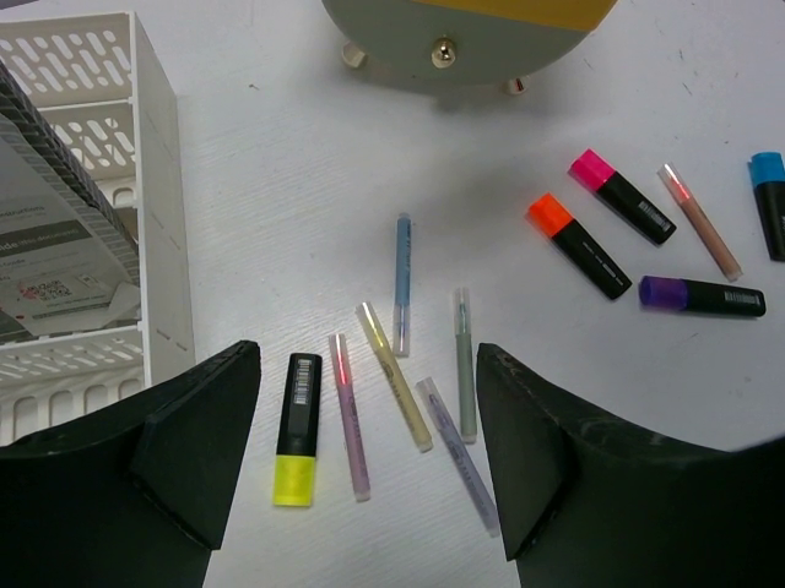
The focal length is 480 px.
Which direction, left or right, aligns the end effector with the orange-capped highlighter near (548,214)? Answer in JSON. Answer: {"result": "right"}
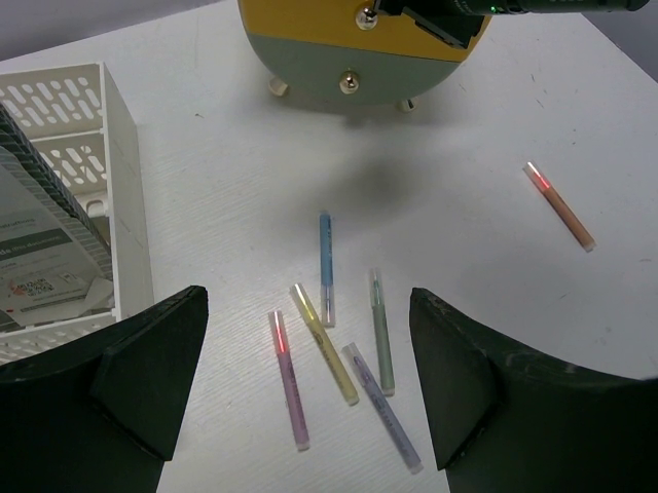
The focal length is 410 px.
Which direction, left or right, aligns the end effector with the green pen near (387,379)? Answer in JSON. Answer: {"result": "right"}
